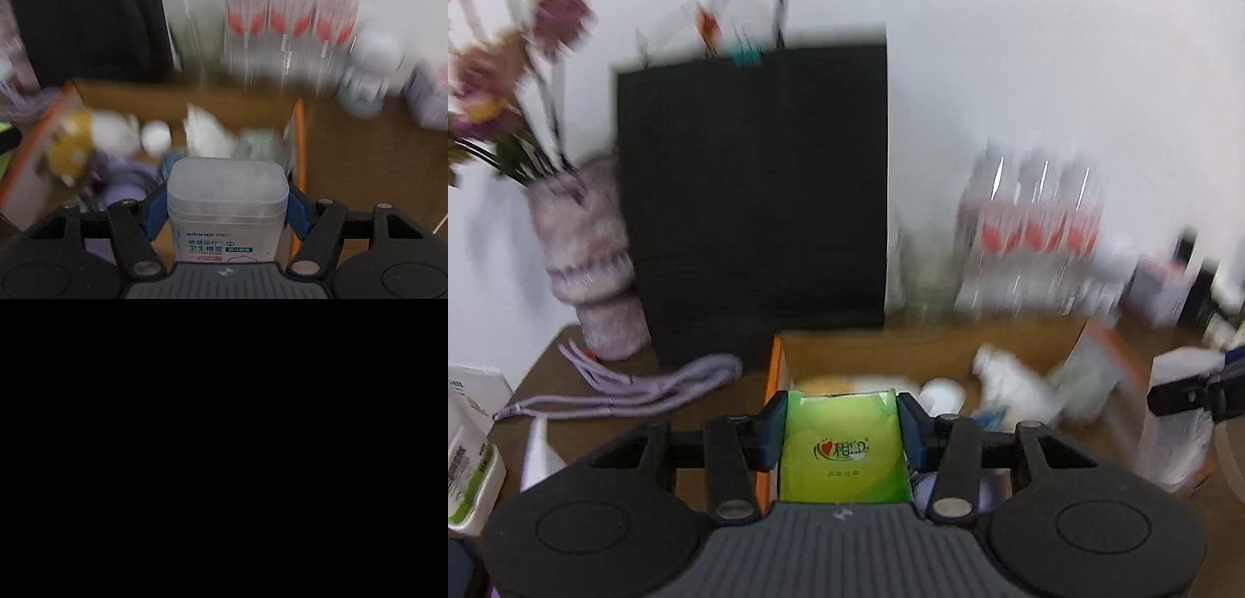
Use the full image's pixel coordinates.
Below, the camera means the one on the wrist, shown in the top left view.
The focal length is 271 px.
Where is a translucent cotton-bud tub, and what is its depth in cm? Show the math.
Pixel: (227, 202)
Edge pixels: (167, 209), (286, 211)
Size in the image = √((286 − 167)² + (211 − 209)²) = 119 px
True size ≈ 5.0 cm
Depth = focal length × true size / size in the image = 271 × 5.0 / 119 = 11.4 cm
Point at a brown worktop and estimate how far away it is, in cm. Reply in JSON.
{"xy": [372, 153], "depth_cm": 34.6}
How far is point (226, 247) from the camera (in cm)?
11.0
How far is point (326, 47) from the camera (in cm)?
35.8
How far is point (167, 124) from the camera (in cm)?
37.3
